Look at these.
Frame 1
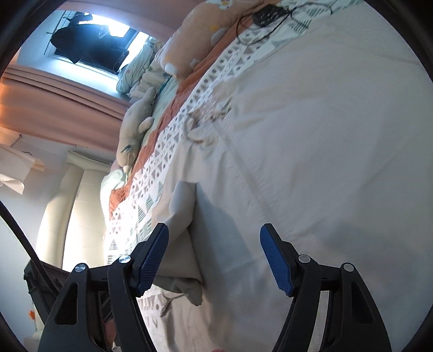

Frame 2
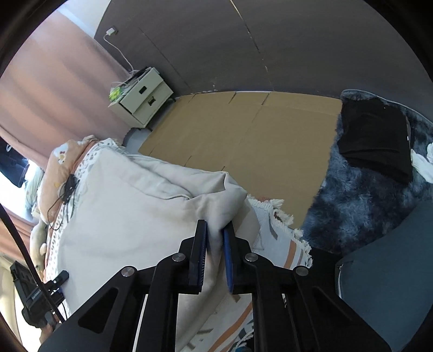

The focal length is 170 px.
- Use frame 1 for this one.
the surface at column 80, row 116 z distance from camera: 981 millimetres
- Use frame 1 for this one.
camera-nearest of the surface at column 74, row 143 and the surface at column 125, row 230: The surface at column 125, row 230
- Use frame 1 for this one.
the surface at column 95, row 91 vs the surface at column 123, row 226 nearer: The surface at column 123, row 226
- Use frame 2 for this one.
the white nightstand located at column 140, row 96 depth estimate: 1190 millimetres
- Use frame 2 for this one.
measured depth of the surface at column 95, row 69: 1052 millimetres
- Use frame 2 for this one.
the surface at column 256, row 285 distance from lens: 63 millimetres
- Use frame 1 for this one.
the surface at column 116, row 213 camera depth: 828 millimetres
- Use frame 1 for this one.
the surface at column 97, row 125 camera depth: 1100 millimetres
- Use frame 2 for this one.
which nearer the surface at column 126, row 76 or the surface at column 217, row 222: The surface at column 217, row 222
